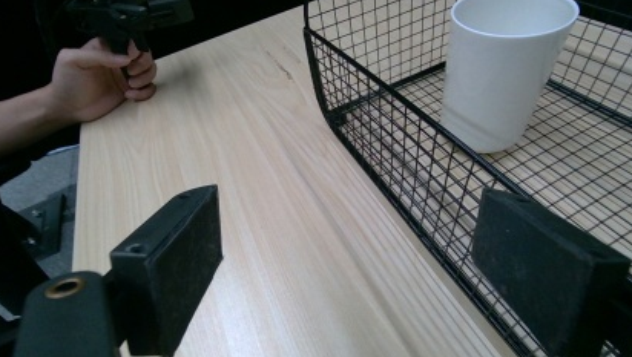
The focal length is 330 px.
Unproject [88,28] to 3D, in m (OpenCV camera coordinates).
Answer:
(-0.247, -0.163, 0.358)

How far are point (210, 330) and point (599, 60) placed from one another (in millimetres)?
428

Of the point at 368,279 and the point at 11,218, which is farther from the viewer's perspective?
the point at 11,218

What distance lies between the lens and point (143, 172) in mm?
342

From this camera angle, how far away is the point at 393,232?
24.9 centimetres

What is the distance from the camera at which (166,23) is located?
0.356 meters

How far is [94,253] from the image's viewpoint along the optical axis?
0.924 feet

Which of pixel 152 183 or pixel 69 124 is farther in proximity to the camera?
pixel 69 124

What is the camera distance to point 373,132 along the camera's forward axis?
0.321m

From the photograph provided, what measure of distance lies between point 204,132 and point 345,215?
0.197 meters

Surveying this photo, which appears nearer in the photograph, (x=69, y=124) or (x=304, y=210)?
(x=304, y=210)

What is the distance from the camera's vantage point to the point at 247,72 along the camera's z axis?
0.443 meters

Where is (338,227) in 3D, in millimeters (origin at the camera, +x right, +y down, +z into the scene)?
(17, 38, 260)

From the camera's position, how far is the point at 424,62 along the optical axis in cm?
38.9

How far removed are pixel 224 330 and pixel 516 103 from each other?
0.820ft

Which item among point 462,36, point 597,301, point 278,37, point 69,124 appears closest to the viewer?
point 597,301

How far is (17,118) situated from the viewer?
38.0cm

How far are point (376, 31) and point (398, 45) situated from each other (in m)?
0.042

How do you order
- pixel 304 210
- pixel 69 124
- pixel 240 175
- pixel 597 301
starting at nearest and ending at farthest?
pixel 597 301 → pixel 304 210 → pixel 240 175 → pixel 69 124

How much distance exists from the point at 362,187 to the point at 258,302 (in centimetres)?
12.3

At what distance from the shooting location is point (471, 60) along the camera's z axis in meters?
0.216

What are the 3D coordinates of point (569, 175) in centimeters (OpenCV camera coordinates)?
(19.2, -0.2, 25.2)

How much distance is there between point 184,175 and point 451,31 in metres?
0.263
